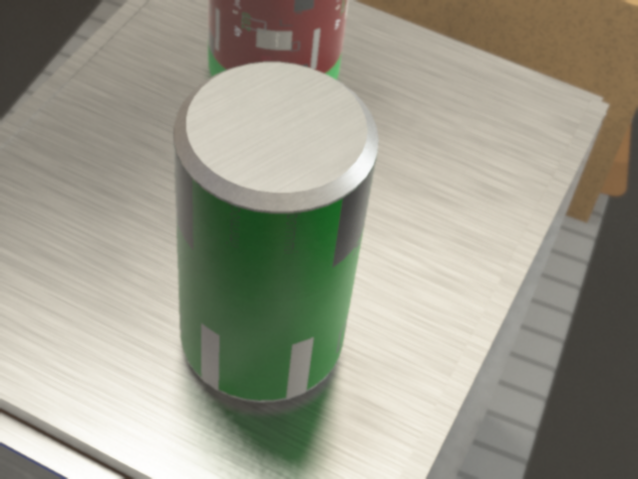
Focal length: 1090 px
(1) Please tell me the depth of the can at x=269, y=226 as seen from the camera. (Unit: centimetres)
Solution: 33.6 cm
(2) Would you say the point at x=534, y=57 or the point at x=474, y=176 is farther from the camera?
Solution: The point at x=534, y=57
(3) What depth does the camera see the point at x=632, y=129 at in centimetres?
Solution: 235.1 cm
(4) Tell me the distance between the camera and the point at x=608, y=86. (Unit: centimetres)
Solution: 80.4 cm
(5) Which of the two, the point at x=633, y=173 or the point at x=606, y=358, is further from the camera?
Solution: The point at x=633, y=173
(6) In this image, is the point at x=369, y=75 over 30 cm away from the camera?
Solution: Yes
